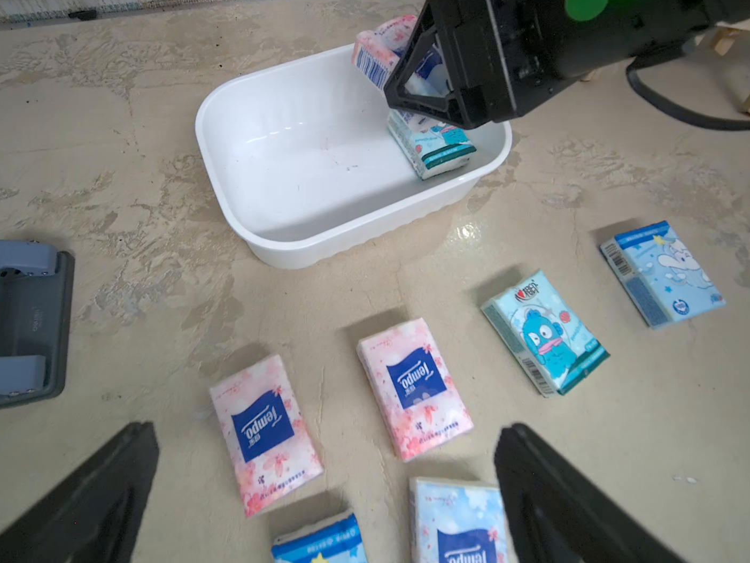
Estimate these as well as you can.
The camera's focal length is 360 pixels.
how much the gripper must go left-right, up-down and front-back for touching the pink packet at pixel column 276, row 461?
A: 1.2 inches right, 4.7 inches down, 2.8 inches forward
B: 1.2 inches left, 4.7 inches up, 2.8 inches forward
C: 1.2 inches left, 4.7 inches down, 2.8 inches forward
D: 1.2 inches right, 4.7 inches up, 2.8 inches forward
C
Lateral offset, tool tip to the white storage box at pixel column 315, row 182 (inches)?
0.5 inches left.
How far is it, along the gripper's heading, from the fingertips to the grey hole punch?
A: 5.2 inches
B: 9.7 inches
A
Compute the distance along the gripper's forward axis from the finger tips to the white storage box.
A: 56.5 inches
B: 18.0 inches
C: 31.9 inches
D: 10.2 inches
D
